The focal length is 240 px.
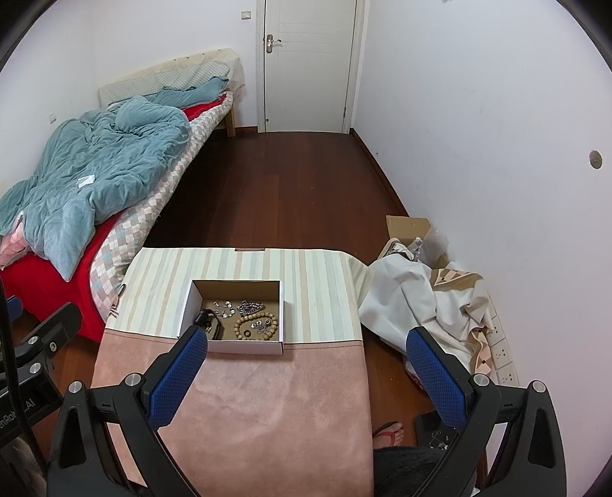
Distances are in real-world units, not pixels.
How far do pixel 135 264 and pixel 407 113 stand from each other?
147.8 cm

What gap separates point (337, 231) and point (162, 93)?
2.053 m

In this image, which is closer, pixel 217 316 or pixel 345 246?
pixel 217 316

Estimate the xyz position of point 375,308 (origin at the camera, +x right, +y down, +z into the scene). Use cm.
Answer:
(26.9, 22.7, 87.7)

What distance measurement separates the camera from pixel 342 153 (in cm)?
197.9

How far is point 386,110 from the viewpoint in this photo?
1.429 m

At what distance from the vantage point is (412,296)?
0.759 metres

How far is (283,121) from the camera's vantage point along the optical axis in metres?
2.180

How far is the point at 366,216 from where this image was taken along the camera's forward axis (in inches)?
55.20

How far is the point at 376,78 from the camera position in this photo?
4.848ft

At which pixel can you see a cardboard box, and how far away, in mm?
(407, 227), 1008 mm

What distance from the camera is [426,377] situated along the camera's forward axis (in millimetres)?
83

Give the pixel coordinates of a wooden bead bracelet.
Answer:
[256, 325]

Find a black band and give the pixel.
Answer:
(208,323)

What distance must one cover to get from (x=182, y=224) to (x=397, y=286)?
117.7 centimetres

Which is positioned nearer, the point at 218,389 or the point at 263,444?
the point at 263,444

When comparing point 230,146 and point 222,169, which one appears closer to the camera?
point 222,169

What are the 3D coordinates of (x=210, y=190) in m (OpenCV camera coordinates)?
(-0.643, -0.400, 1.509)

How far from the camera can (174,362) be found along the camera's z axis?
7.6 cm

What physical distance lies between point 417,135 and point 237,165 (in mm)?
1306
